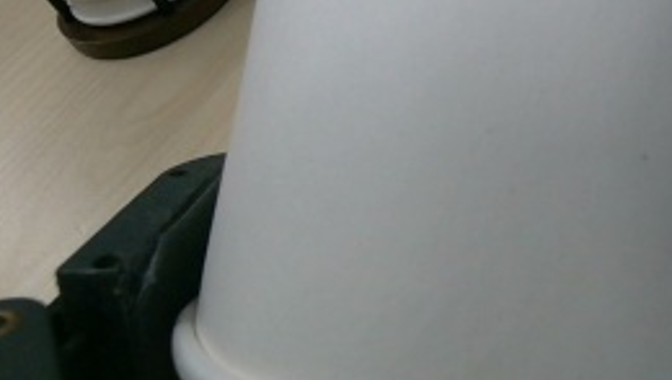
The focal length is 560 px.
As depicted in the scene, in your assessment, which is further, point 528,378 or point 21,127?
point 21,127

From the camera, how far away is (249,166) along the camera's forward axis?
63mm

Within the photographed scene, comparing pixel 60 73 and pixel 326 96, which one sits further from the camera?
pixel 60 73

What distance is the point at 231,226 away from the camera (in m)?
0.066

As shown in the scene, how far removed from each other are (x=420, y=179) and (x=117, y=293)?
0.038 m

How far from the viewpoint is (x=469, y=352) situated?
0.173 ft

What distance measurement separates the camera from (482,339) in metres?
0.052

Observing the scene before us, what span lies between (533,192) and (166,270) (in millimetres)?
47

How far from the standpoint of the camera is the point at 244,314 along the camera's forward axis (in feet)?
0.209

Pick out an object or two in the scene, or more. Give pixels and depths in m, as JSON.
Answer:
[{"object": "cup", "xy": [479, 153], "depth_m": 0.050}]

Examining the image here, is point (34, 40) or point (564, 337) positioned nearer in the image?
point (564, 337)

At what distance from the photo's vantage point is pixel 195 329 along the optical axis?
2.94 inches

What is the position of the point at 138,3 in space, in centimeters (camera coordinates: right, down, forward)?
(-9.3, -8.9, 27.0)

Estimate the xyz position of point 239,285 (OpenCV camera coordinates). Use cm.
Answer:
(-1.0, 1.0, 6.5)

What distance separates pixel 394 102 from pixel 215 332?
0.116 ft

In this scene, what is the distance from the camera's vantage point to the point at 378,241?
2.13 inches

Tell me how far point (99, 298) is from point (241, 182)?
0.021 metres

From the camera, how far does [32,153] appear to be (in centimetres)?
26.4
